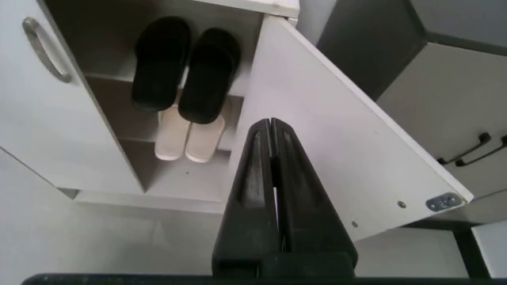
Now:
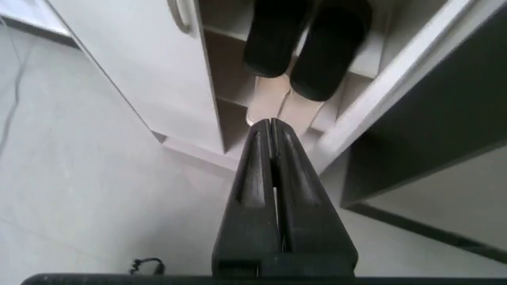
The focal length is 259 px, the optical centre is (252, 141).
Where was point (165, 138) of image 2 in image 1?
[77, 192]
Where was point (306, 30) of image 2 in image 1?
[187, 66]
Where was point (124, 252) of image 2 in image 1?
out of view
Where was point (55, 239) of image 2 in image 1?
out of view
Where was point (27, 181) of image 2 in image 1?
out of view
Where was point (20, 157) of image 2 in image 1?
out of view
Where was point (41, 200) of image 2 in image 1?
out of view
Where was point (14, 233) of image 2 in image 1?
out of view
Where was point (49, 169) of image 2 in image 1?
out of view
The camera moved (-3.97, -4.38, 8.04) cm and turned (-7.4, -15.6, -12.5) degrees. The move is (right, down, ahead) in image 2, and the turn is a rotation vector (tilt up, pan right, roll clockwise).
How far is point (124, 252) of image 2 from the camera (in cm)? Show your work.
In image 1: out of view, so can't triangulate
Depth ≈ 91.1 cm
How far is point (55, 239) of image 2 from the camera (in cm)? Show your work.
In image 1: out of view, so can't triangulate
Depth ≈ 90.8 cm
